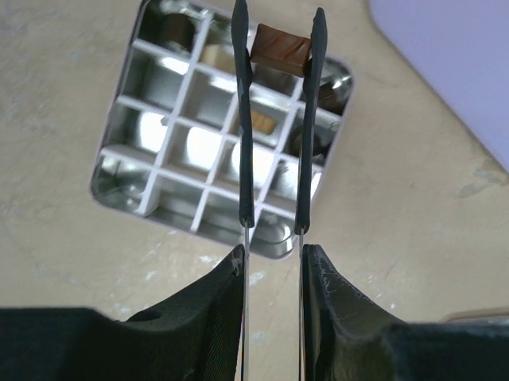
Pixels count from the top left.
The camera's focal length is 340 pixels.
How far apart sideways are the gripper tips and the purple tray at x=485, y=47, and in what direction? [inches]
Roughly 7.6 inches right.
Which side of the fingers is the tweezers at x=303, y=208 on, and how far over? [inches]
I'd say 0.4 inches right.
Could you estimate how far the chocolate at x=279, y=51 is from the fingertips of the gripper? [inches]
Estimated at 3.5 inches.
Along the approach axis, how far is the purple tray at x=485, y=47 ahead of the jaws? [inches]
10.0 inches or so.
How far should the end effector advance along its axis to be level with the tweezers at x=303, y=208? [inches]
About 0.6 inches, forward only.
